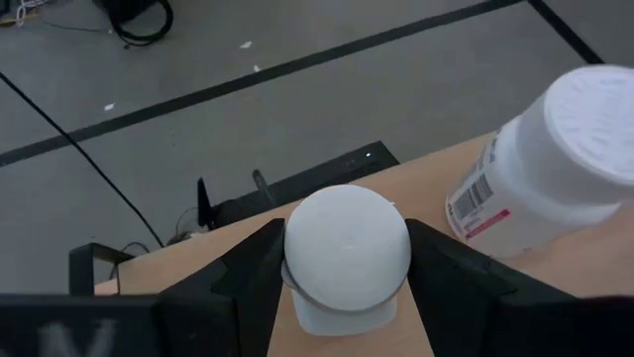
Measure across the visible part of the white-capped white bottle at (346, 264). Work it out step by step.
Real size ≈ 5.0 cm
Opposite edges: (346, 184), (346, 334)
Size in the image = 334 - 184 = 150 px
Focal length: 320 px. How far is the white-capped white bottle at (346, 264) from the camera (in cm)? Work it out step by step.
Depth = focal length × real size / size in the image = 320 × 5.0 / 150 = 10.7 cm
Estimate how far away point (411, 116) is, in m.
1.349
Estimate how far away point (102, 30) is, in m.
1.667
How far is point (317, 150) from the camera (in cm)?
130.7
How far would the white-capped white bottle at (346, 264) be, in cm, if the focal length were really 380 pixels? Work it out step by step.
Depth = focal length × real size / size in the image = 380 × 5.0 / 150 = 12.7 cm
